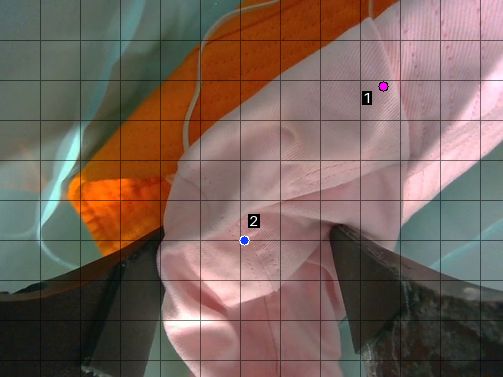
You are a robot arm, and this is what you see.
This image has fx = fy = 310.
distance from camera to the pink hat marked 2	121 mm
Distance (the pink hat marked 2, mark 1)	76 mm
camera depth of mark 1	106 mm
